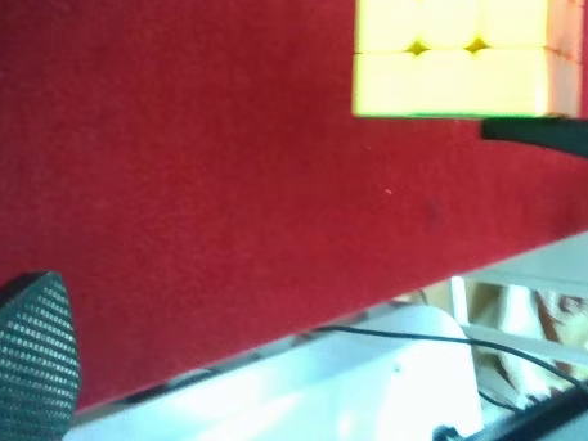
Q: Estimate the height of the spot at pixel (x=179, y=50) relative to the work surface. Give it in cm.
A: 0.0 cm.
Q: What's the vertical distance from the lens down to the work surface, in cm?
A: 37.0 cm.
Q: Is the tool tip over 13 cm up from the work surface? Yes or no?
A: Yes.
